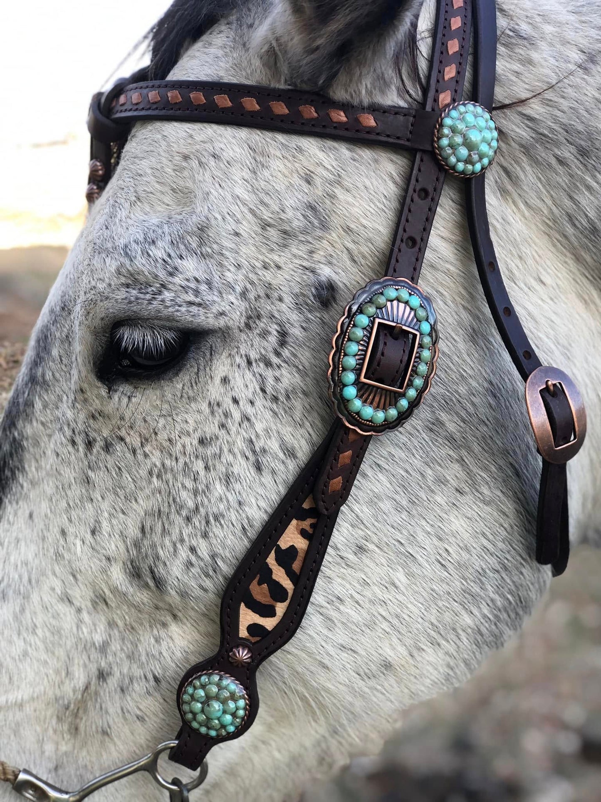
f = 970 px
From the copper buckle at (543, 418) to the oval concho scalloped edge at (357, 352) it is 3.9 inches.
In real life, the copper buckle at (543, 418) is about 2.0 inches long.
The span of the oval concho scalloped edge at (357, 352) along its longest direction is 3.1 inches.
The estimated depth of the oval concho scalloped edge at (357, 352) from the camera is 18.7 inches.
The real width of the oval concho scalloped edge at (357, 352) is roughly 2.1 inches.
